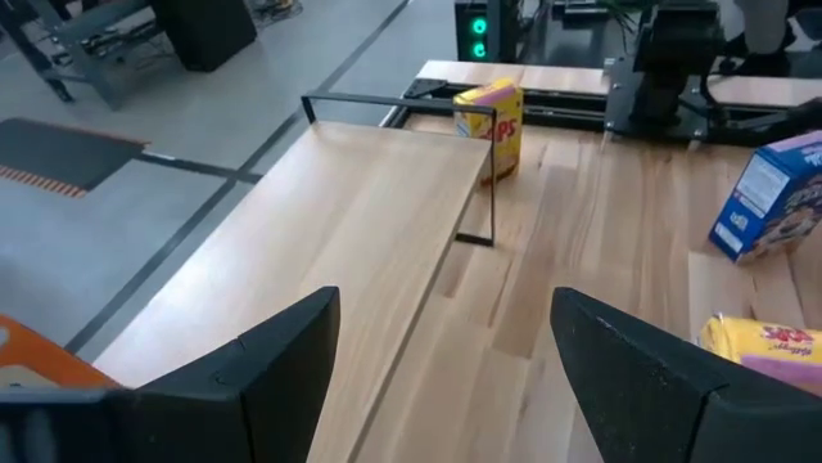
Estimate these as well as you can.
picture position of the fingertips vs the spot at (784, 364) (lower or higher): higher
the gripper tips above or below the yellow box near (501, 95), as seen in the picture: below
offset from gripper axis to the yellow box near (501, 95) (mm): 90 right, then 43 up
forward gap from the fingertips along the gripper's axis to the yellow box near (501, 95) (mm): 409
